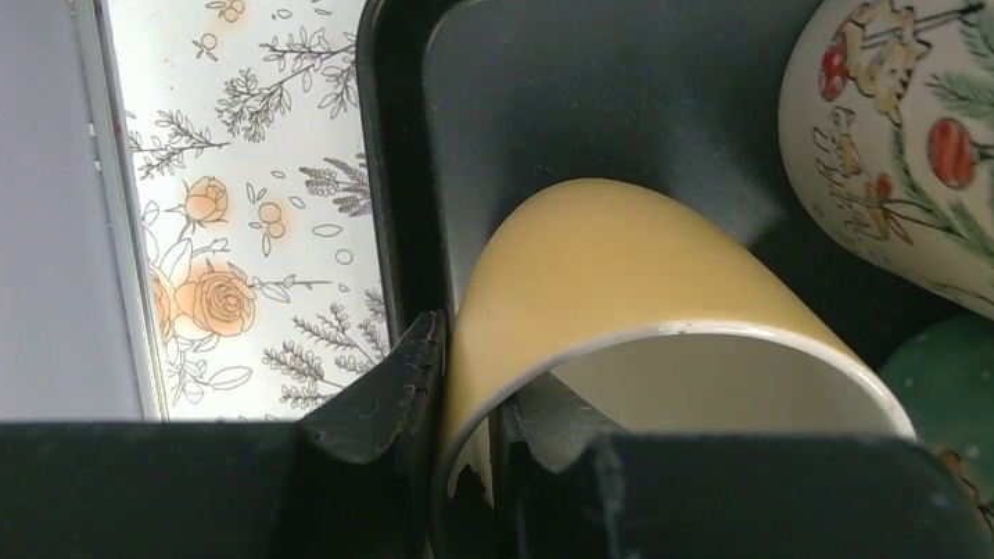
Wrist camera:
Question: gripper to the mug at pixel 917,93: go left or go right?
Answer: right

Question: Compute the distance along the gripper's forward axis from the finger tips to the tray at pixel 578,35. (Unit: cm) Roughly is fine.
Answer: 9

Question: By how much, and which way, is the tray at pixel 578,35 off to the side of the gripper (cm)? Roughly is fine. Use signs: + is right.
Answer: +4

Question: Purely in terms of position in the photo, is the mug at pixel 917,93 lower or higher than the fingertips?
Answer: higher

